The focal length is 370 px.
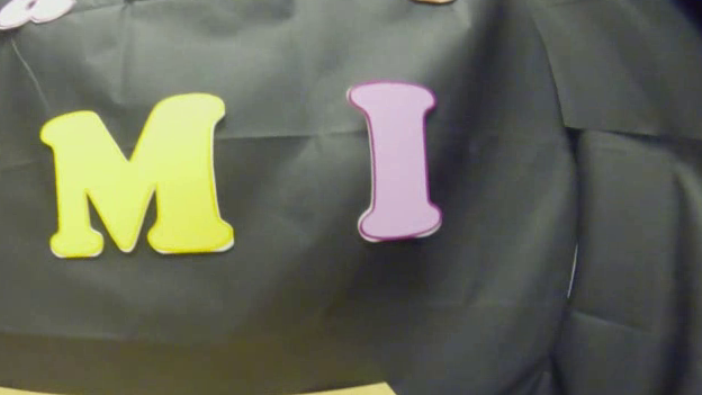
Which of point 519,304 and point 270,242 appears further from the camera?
point 519,304

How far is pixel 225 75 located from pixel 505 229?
0.644 m

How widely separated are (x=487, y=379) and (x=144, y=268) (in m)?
0.808

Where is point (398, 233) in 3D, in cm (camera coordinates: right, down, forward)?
(8.7, 6.9, 64.2)

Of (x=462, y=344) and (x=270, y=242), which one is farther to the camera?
(x=462, y=344)

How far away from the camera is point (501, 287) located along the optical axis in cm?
72.2

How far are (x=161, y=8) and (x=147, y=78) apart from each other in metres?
0.200

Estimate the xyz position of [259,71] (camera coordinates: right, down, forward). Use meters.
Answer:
(-0.149, -0.268, 0.618)

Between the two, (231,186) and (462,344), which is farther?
(462,344)

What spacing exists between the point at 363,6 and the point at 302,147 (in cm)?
39.5

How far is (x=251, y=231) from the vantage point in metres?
0.595

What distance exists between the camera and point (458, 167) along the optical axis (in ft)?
2.275

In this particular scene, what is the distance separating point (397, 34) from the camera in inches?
26.67

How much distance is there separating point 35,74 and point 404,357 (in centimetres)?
103.0

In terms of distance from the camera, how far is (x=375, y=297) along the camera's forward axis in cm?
65.5

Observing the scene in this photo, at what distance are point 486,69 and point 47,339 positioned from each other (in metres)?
1.110

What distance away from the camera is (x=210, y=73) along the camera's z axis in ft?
1.950

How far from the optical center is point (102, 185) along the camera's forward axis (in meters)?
0.530

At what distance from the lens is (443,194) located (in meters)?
0.683

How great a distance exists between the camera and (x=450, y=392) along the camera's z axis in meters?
0.704

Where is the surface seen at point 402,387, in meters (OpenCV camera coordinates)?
(0.142, 0.447, 0.682)
